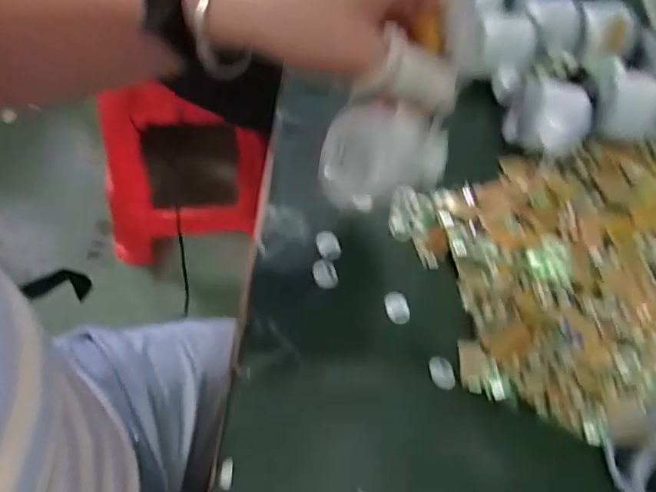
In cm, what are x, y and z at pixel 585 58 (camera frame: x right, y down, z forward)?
(28.2, -20.5, 58.1)

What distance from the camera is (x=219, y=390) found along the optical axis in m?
0.515

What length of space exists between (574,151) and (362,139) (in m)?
0.240

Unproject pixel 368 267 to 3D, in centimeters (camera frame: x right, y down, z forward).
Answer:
(3.1, 1.7, 40.7)

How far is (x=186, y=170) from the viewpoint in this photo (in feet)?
4.506

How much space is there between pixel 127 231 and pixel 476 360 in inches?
38.86

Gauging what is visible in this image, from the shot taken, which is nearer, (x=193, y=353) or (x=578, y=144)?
(x=578, y=144)

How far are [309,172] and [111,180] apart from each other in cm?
72.3

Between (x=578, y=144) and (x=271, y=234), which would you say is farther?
(x=578, y=144)

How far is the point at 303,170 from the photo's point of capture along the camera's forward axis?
49.6 centimetres

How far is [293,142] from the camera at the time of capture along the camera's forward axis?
1.540 feet

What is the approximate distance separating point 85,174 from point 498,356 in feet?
4.827

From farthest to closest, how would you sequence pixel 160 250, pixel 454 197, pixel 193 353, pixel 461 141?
pixel 160 250
pixel 461 141
pixel 193 353
pixel 454 197

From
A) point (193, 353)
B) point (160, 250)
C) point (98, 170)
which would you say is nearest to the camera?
point (193, 353)

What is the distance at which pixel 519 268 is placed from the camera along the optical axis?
0.416 meters

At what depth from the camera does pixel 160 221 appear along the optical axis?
1.162 m

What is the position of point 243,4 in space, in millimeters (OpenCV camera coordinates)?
(-52, -149, 327)

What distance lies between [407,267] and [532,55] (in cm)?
30.7

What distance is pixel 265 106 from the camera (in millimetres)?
755

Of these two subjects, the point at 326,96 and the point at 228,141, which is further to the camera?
the point at 228,141

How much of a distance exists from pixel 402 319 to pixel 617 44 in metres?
0.387

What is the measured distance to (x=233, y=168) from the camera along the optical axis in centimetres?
134.0

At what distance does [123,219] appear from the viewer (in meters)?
1.160
